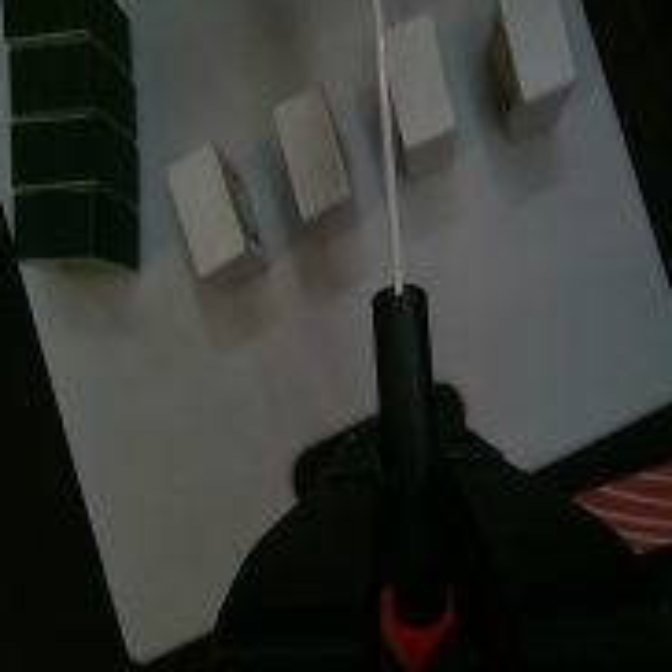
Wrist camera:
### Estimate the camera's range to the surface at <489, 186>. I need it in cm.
25 centimeters

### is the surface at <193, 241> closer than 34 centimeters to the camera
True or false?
true

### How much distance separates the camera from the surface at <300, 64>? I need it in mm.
261 millimeters

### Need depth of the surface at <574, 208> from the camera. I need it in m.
0.24 meters

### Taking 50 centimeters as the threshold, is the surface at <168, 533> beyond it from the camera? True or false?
false

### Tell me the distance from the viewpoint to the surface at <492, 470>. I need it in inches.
4 inches

